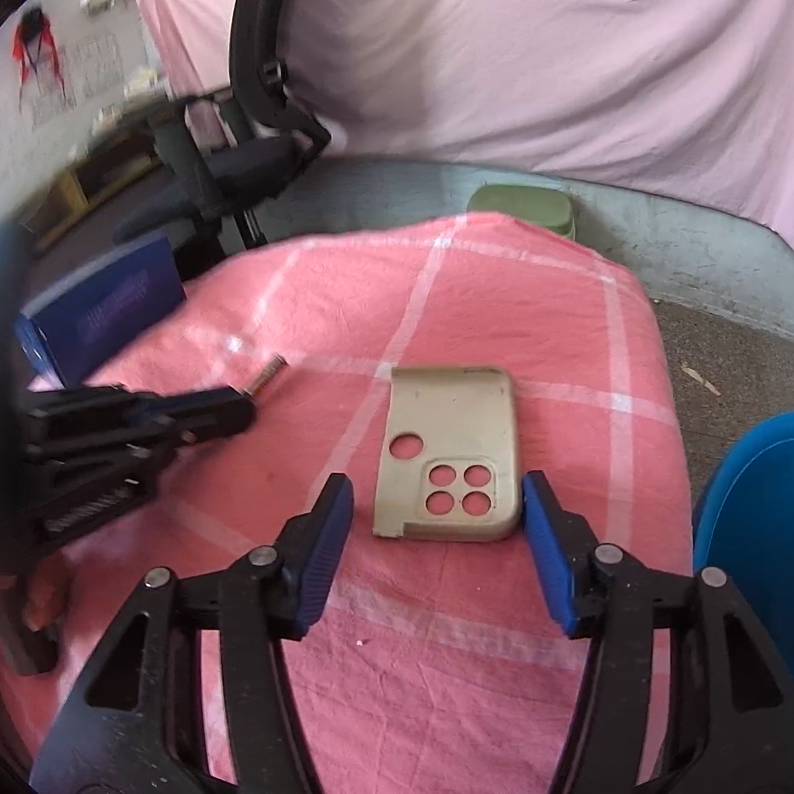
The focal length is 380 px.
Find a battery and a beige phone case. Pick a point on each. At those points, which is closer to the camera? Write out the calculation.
Battery: pixel (266, 382), depth ≈ 17.1 cm
Beige phone case: pixel (448, 452), depth ≈ 12.8 cm
Depths: 12.8 < 17.1
Closer to the camera: beige phone case
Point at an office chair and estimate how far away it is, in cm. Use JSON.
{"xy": [237, 159], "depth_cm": 60.1}
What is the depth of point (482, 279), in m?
0.198
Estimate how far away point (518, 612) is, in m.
0.091
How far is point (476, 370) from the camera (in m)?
0.150
